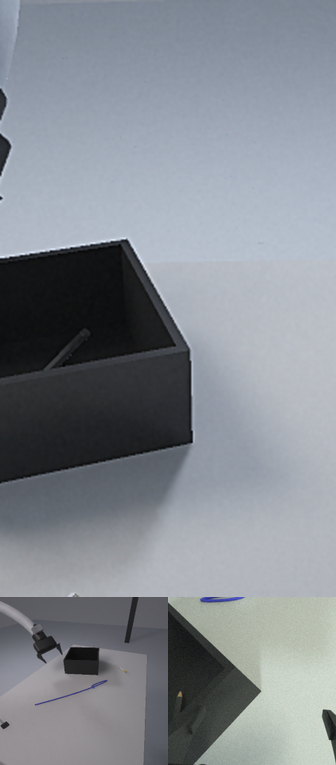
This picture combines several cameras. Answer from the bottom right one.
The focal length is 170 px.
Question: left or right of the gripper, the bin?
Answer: left

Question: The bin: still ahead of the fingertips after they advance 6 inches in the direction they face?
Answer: No

